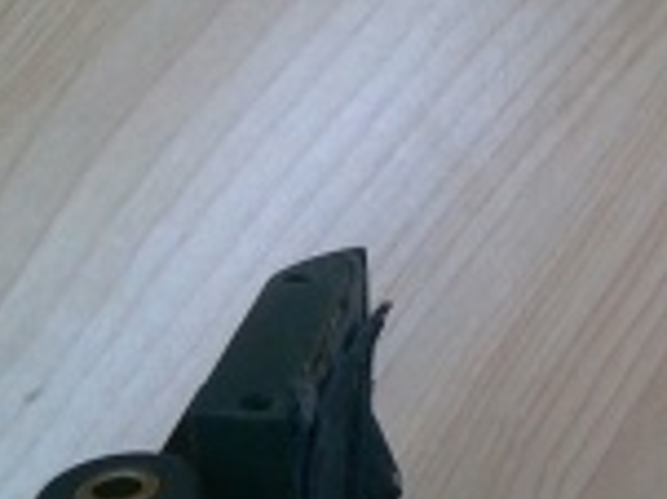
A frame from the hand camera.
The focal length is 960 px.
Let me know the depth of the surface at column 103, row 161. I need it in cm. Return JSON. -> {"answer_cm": 18.0}
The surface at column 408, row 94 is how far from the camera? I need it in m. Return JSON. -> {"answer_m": 0.190}
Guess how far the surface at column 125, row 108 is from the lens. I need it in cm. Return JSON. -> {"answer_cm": 18.4}
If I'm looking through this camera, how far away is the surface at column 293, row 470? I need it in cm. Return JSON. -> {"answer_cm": 7.5}
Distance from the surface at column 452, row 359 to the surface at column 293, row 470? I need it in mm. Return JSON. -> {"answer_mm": 98}
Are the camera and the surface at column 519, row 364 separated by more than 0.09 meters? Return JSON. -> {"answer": true}
